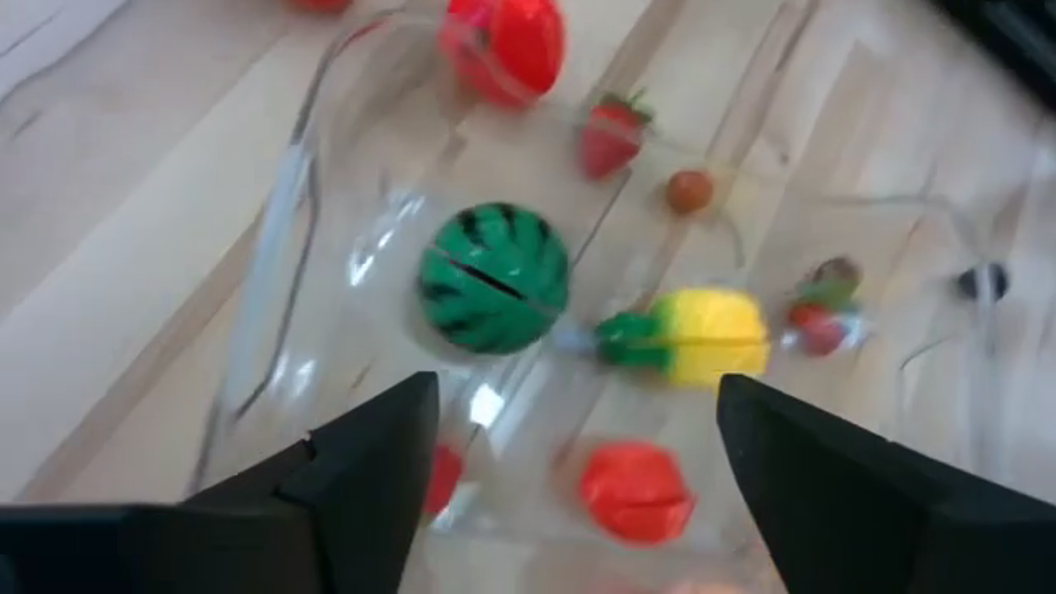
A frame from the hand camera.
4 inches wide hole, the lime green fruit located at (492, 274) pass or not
yep
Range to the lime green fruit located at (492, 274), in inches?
8.1
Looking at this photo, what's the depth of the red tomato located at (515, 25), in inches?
9.1
